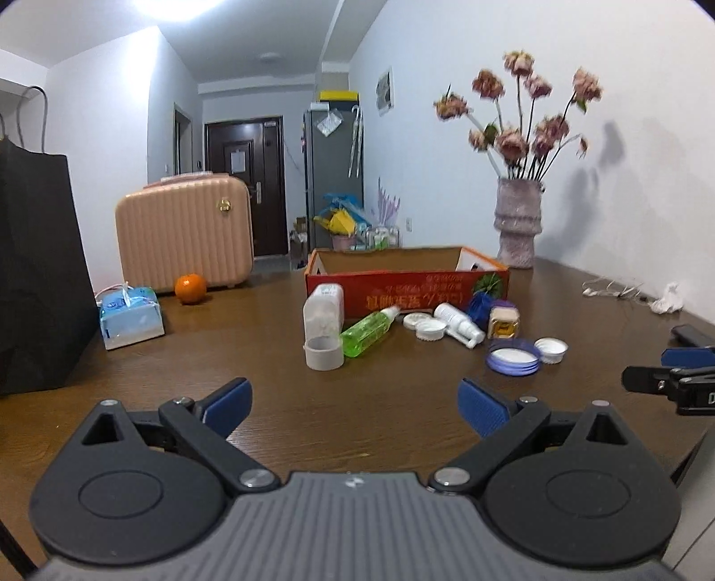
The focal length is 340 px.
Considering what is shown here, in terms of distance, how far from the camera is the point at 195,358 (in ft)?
1.282

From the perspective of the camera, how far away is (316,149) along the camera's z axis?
301.6 cm

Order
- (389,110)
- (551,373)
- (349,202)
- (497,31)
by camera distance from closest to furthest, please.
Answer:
(551,373) < (497,31) < (389,110) < (349,202)

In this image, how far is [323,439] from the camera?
259 millimetres

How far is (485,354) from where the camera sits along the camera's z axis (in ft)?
1.240

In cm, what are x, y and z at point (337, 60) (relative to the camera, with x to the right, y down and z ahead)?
(-21.5, -276.8, 318.0)

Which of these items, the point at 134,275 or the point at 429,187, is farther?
the point at 429,187

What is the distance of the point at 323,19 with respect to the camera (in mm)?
2406

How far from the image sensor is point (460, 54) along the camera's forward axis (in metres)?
1.205

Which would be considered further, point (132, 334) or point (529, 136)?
point (529, 136)

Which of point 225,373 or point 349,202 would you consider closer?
point 225,373

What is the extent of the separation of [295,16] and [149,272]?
3.104 m

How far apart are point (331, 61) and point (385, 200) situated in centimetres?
216.1

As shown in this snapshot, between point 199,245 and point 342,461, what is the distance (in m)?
0.560

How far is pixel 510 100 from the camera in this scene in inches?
38.54

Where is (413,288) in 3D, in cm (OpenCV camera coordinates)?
(8.6, -1.4, 49.5)

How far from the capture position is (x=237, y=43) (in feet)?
8.838

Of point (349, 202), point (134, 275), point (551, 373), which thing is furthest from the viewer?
point (349, 202)

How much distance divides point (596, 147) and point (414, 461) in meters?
0.926

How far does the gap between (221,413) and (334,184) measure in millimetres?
3268

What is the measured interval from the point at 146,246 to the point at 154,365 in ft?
1.160

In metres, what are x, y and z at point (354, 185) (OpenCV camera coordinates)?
(-0.015, -1.117, 3.200)

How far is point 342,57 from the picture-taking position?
310.9 cm
